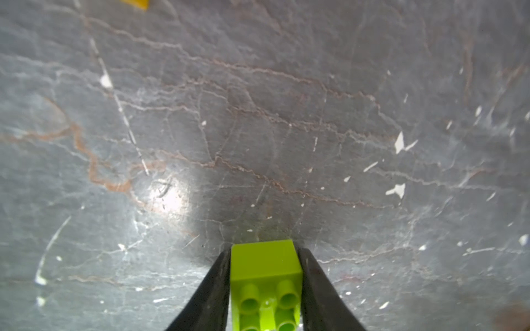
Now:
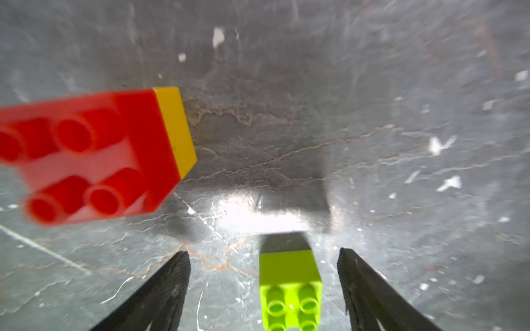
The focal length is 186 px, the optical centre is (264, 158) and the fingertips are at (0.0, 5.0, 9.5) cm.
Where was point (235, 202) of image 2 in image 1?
[175, 100]
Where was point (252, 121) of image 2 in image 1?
[239, 3]
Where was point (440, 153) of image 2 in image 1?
[400, 153]
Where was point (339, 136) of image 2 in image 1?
[324, 82]
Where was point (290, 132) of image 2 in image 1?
[277, 44]
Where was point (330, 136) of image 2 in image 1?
[315, 76]
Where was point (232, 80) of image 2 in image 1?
out of view
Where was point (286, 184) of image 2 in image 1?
[247, 109]
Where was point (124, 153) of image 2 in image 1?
out of view
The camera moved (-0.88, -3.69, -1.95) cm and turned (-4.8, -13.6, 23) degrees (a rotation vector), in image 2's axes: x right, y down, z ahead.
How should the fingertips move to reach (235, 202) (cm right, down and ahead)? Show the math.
Match in image 1: (175, 100)
Lens distortion: small
Corrected for the turn = (175, 100) rotated by (4.8, 13.6, -23) degrees = (205, 118)
Parallax in y = 118 - 202 = -84 px
Pixels from centre = 118 - 158 = -40 px
Depth = (focal length · move down - pixels from centre · move ahead) / parallax = (186 · (-3.69) - (-40) · (-1.95)) / (-84) = (-686.34 - 78) / (-84) = -764.34 / (-84) = 9.1 cm
Right of the camera ≈ -1.4 cm
Down from the camera ≈ 2.0 cm
Offset = (right, down, depth) - fingertips = (-1.4, 2.0, 9.1) - (0.0, 5.0, 9.5) = (-1.4, -3.0, -0.4) cm
Would closing now pinch that exact spot? no
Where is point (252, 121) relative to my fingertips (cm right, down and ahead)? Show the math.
Match in image 1: (239, 3)
Lens distortion: small
Corrected for the turn = (239, 3) rotated by (4.8, 13.6, -23) degrees = (218, -3)
Parallax in y = -3 - 121 = -124 px
Pixels from centre = -3 - 158 = -161 px
Depth = (focal length · move down - pixels from centre · move ahead) / parallax = (186 · (-3.69) - (-161) · (-1.95)) / (-124) = (-686.34 - 313.95) / (-124) = -1000.29 / (-124) = 8.1 cm
Right of the camera = (x - centre x) · depth / focal length = (252 - 264) · 8.1 / 186 = -0.5 cm
Down from the camera = (y - centre y) · depth / focal length = (121 - 158) · 8.1 / 186 = -1.6 cm
Offset = (right, down, depth) - fingertips = (-0.5, -1.6, 8.1) - (0.0, 5.0, 9.5) = (-0.5, -6.6, -1.4) cm
Would closing now pinch that exact spot? no
